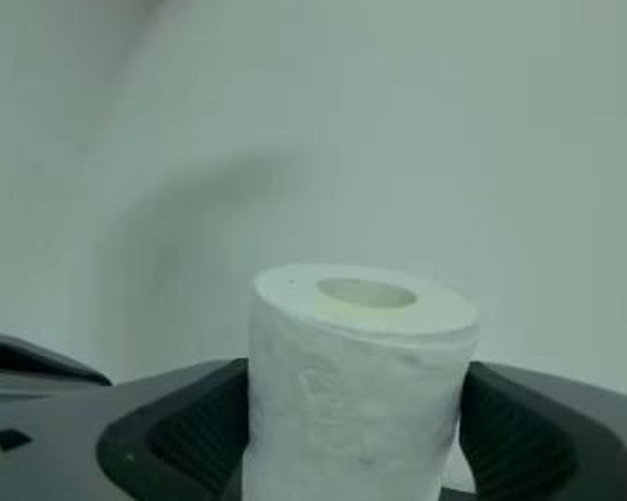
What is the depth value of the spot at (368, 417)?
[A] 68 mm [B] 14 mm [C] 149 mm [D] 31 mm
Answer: A
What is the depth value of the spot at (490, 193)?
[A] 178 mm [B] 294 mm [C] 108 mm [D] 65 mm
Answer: A
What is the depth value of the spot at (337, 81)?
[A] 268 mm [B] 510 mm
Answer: A
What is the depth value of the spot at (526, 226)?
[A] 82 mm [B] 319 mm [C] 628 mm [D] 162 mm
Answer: D
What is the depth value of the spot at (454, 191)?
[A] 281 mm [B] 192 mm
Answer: B
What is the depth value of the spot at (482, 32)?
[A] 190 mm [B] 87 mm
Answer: A
